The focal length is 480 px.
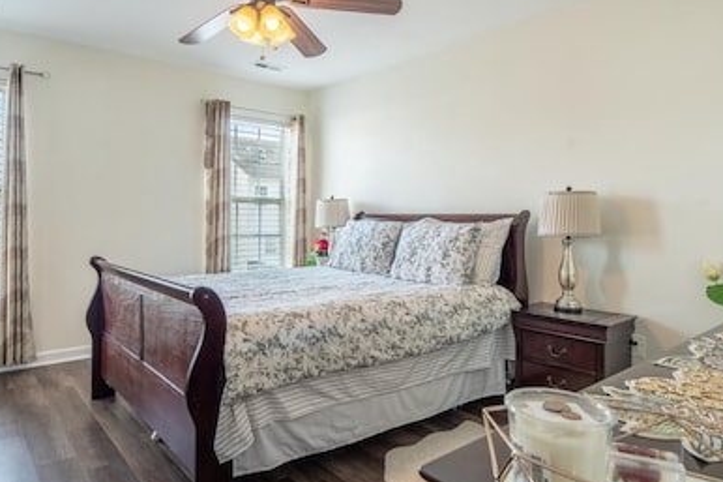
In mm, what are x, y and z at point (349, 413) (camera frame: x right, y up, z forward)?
(-80, -881, 2518)

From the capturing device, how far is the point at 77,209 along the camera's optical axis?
3900 mm

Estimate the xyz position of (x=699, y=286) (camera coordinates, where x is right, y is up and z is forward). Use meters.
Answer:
(1.91, -0.25, 2.95)

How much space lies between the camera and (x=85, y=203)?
3.93m

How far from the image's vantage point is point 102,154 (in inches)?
158

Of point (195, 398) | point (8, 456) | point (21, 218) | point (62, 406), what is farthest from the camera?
point (21, 218)

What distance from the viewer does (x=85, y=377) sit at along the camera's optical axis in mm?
3480

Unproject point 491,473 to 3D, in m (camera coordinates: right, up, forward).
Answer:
(0.17, -0.31, 0.67)

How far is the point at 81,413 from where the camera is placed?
2885 millimetres

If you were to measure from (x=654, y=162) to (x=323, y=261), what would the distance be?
291 centimetres

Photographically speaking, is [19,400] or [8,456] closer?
[8,456]

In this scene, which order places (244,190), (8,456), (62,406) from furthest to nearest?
(244,190) > (62,406) > (8,456)

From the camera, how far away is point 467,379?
3.17 meters

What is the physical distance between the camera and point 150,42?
3.78 meters

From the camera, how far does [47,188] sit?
3.73 m

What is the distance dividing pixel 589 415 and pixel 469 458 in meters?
0.18

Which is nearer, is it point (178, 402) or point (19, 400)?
point (178, 402)

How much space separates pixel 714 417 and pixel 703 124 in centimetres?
262

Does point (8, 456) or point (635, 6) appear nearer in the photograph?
point (8, 456)

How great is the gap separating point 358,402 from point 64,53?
12.0 feet

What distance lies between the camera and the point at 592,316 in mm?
3120

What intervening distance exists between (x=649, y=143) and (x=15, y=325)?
15.2 feet

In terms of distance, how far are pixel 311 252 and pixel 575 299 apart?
9.27 feet
